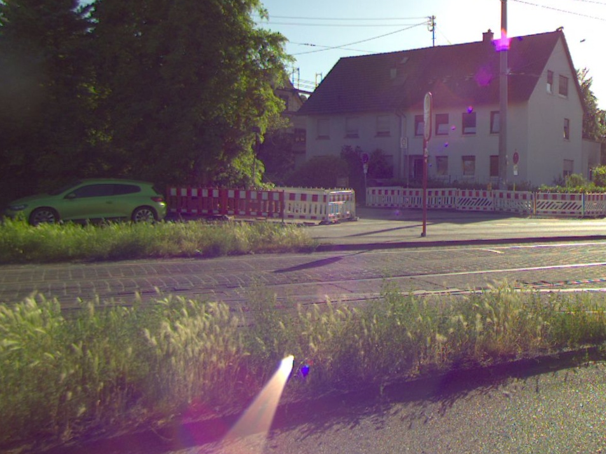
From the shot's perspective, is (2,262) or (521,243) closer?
(2,262)

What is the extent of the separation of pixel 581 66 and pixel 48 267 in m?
64.7

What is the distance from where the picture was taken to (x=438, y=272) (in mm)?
9464

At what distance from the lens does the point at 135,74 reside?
2449 cm

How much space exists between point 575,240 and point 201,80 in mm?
14248

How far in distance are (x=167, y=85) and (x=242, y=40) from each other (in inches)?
128

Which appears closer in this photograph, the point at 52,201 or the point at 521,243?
the point at 521,243

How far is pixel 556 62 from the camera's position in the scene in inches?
1552

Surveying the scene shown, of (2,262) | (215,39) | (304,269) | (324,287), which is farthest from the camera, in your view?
(215,39)

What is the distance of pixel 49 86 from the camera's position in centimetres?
2364

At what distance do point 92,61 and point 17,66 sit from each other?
7.99 ft

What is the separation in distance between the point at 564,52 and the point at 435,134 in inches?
422

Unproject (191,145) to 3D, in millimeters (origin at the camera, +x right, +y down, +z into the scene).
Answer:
(-4012, -2972, 24289)

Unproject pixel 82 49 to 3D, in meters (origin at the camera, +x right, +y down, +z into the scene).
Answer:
(-7.91, -6.32, 24.36)

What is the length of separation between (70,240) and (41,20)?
14.7 meters

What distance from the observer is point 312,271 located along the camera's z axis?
973cm

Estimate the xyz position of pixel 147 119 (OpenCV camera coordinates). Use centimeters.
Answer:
(-555, -386, 2416)

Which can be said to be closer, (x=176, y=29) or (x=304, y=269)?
(x=304, y=269)

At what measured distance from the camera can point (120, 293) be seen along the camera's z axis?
824cm

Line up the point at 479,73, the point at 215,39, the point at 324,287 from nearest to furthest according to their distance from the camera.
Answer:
1. the point at 324,287
2. the point at 215,39
3. the point at 479,73

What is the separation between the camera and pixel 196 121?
2334cm

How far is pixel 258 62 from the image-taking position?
23893 mm

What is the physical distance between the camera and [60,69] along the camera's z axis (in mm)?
23449
